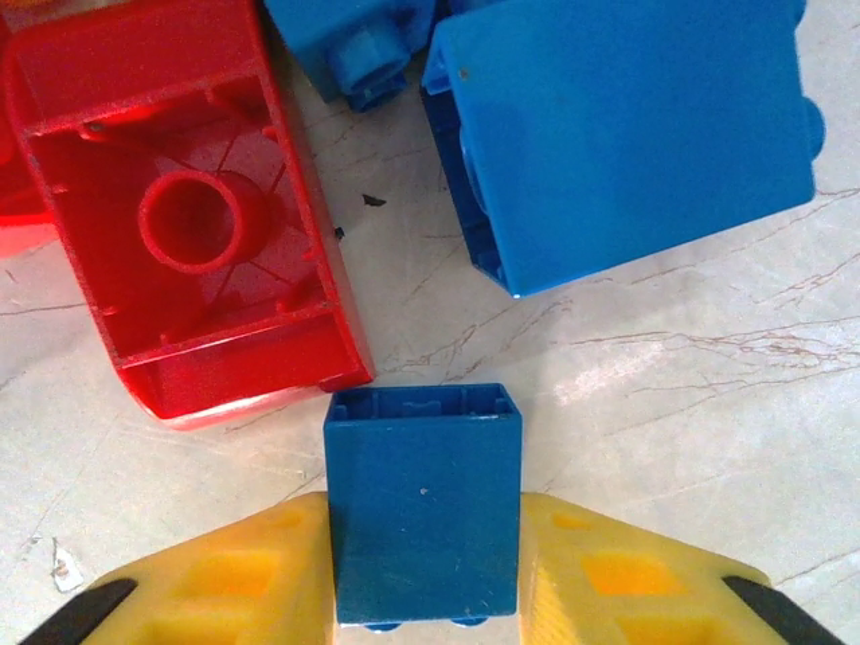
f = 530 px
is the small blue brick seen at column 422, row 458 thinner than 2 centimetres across No.
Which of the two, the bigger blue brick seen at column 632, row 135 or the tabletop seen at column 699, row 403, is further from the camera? The tabletop.
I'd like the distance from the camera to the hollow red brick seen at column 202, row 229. 7.3 centimetres.
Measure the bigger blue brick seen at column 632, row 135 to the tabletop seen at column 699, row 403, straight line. 6.4 centimetres.
